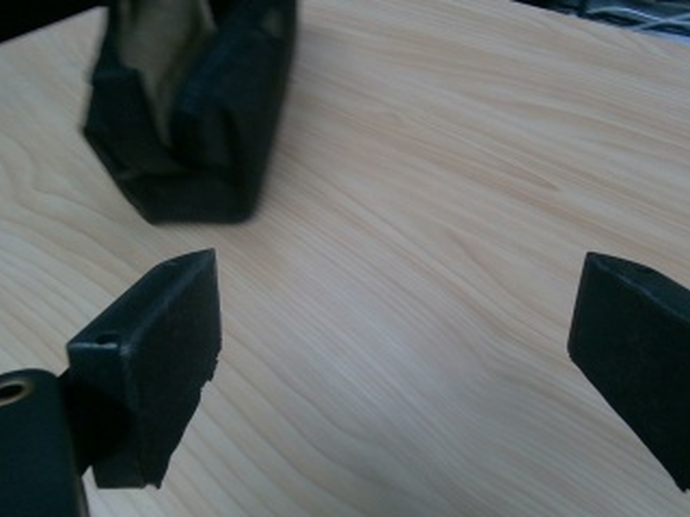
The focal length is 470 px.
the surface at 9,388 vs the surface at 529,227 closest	The surface at 9,388
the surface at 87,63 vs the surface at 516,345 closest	The surface at 516,345
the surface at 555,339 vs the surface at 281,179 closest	The surface at 555,339
